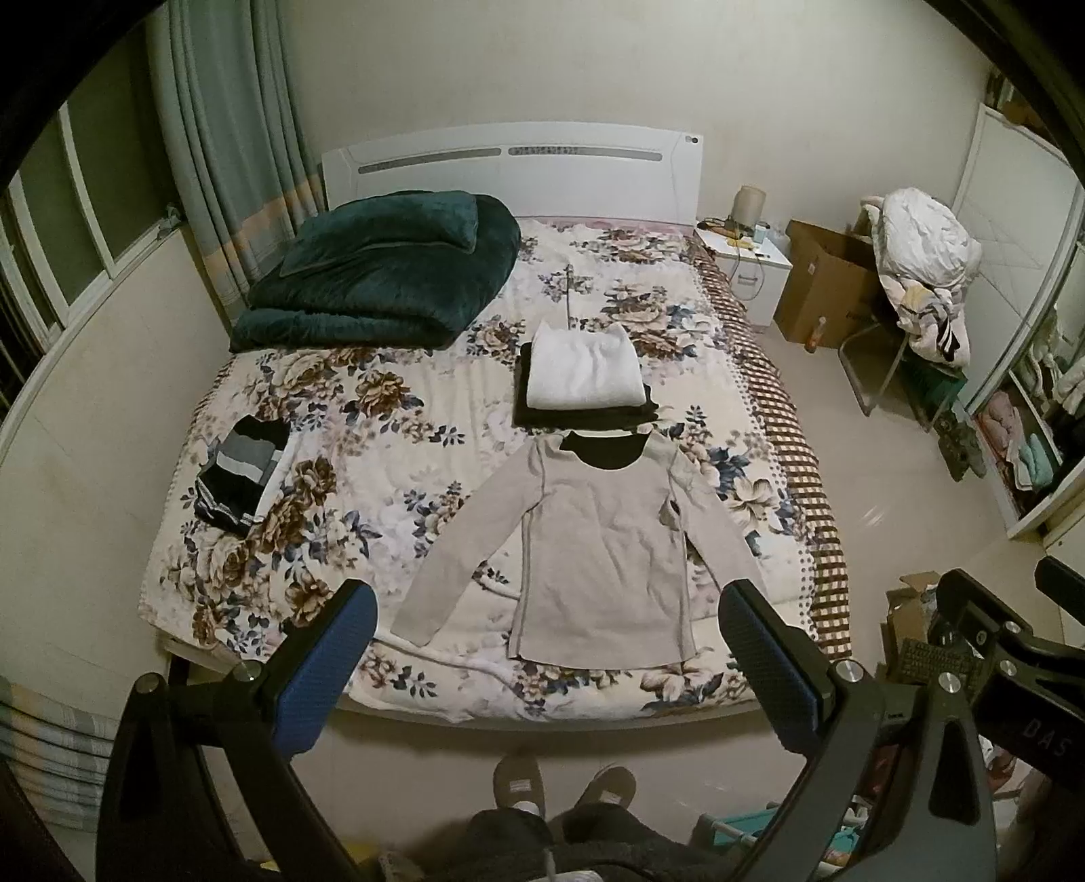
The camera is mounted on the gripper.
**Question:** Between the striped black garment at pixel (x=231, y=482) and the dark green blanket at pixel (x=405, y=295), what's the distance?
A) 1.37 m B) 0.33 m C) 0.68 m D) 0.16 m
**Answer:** C

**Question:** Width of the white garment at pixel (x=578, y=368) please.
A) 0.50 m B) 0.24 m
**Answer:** B

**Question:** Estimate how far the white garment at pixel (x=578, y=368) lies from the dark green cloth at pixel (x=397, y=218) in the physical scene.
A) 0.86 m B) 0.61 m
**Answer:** A

